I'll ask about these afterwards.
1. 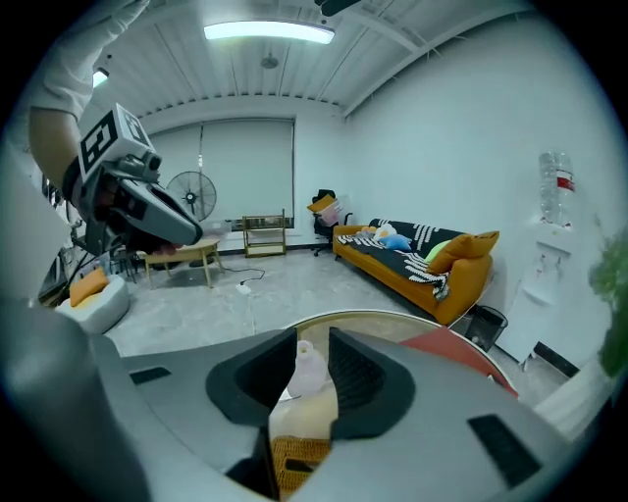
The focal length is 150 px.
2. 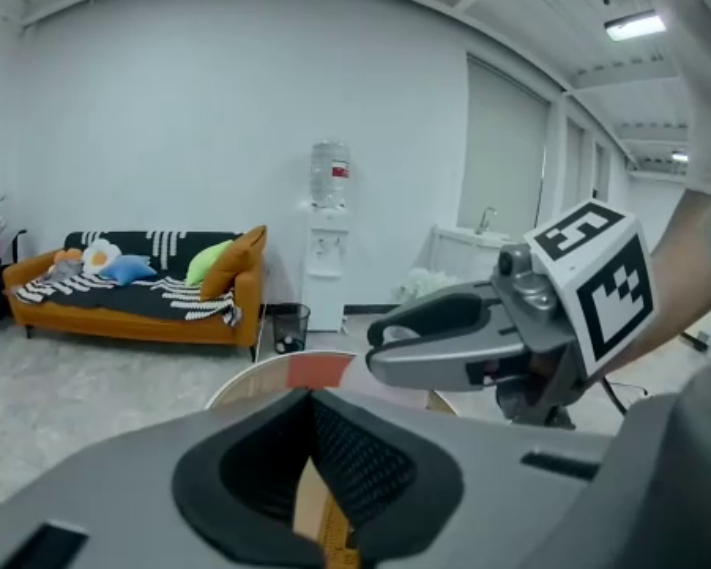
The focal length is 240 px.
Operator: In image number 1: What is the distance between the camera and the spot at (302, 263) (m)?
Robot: 2.12
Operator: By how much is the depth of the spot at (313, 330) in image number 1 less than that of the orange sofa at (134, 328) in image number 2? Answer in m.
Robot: 0.51
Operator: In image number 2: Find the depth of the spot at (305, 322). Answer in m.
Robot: 1.45
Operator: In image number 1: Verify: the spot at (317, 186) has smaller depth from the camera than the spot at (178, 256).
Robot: No
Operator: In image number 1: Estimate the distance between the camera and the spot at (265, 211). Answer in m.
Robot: 2.61
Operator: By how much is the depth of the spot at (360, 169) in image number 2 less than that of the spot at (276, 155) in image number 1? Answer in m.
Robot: 0.73
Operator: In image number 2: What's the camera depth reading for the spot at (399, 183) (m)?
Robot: 1.81
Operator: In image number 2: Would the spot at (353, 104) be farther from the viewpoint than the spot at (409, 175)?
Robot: No
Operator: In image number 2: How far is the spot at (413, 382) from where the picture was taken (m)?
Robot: 0.16
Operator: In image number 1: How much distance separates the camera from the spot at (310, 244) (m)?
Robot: 2.87
